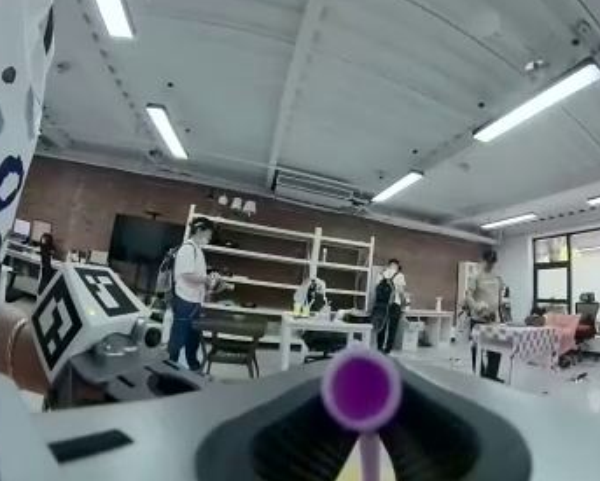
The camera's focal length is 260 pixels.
- How far away from the viewer does the surface at [361, 287] sit, in feet?
- Its depth is about 15.6 feet.
- What's the depth of the surface at [488, 128] in this frame, in feet?
- Somewhere near 5.9 feet.
- Depth comparison between the surface at [394, 205] and the surface at [522, 51]: which is farther?
- That's the surface at [394, 205].
- For the surface at [313, 167] and the surface at [214, 97], which is farther from the camera?
- I'd go with the surface at [313, 167].
